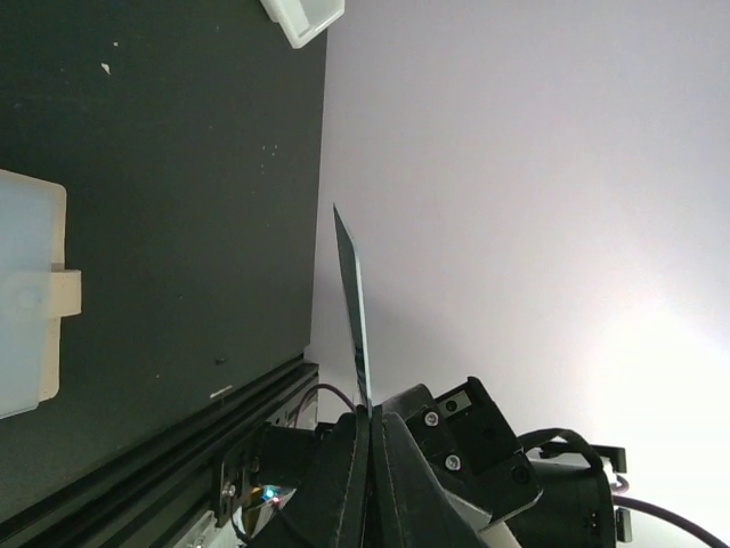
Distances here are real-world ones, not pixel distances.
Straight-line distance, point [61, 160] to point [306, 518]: 0.235 m.
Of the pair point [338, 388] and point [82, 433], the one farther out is point [338, 388].
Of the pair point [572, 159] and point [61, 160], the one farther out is point [572, 159].
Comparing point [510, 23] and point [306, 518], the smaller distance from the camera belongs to point [306, 518].
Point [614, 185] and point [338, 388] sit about 0.582 m from each other.
